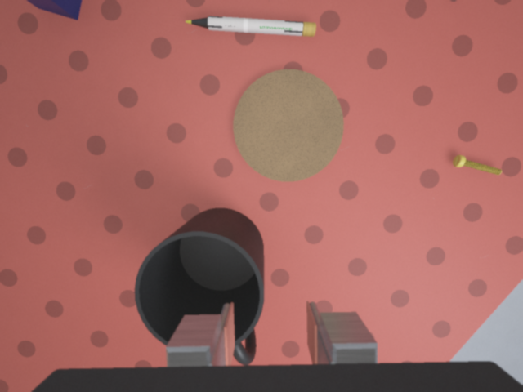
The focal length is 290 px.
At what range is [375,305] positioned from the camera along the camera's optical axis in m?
0.295

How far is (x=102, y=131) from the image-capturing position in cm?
27.7

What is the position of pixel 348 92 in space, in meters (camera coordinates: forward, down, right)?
(0.271, -0.097, 0.081)

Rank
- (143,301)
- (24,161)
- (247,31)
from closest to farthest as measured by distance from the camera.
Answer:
(143,301), (247,31), (24,161)

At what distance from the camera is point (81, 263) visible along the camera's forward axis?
0.293 m

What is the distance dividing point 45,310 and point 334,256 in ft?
0.989

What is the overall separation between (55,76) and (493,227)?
444 millimetres

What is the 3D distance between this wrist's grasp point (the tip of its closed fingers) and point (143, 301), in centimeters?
10.9

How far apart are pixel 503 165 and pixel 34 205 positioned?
45.7 centimetres

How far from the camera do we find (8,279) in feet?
0.968

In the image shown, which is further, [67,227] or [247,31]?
[67,227]

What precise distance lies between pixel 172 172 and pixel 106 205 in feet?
0.243

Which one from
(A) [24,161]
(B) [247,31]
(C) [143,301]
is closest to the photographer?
(C) [143,301]

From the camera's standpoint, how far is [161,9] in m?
0.264

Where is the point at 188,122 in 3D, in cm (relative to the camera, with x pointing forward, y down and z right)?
(27.5, -7.0, -6.9)

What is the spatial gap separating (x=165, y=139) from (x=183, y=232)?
12.3cm

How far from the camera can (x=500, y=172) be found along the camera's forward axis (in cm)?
27.1

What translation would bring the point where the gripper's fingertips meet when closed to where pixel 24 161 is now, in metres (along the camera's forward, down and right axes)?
(0.150, -0.091, -0.234)

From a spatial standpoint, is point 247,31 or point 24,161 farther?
point 24,161

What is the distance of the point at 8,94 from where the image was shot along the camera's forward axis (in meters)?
0.274

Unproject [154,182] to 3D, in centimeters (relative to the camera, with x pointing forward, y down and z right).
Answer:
(28.2, -1.3, -10.4)

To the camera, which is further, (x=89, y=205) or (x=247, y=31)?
(x=89, y=205)

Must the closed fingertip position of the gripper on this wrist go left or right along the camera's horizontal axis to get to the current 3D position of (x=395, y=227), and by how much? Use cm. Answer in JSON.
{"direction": "right", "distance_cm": 12.8}

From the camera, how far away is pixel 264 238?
0.288 meters

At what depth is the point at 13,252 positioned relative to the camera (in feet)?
0.957

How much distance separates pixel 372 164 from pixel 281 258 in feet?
0.418
